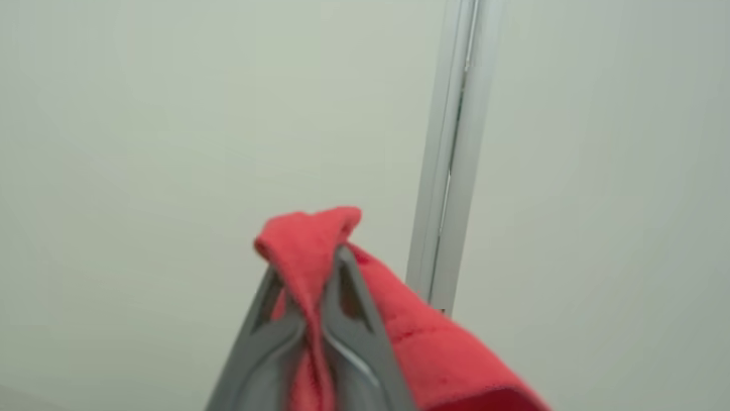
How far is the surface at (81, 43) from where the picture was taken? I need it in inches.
In camera coordinates, the surface at (81, 43) has a depth of 32.8 in.

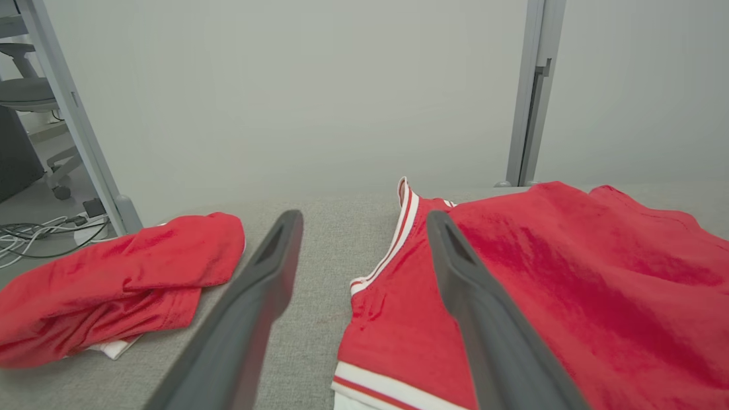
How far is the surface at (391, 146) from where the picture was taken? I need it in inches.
In camera coordinates, the surface at (391, 146) has a depth of 28.2 in.

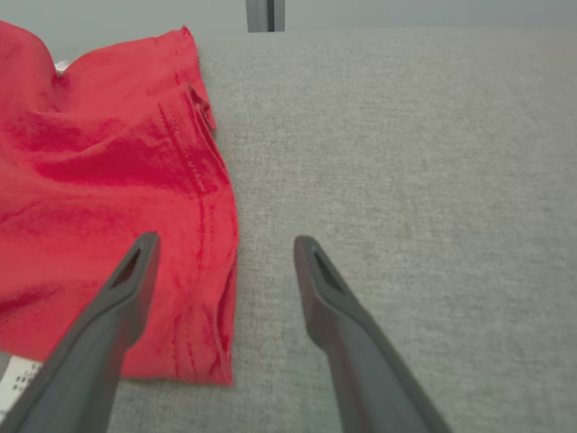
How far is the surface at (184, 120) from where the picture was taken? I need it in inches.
In camera coordinates, the surface at (184, 120) has a depth of 5.7 in.

